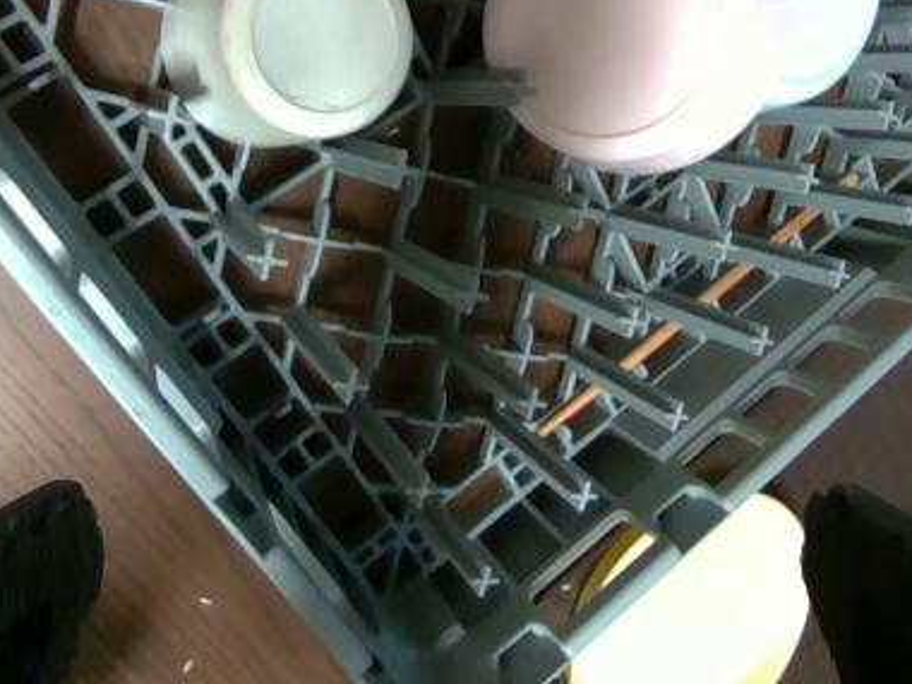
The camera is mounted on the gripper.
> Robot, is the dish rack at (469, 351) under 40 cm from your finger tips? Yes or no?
yes
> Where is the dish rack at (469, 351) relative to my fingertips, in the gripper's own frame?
right 1.2 cm, down 12.9 cm, forward 23.7 cm
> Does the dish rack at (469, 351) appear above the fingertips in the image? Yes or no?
yes
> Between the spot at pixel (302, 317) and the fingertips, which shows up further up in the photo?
the spot at pixel (302, 317)
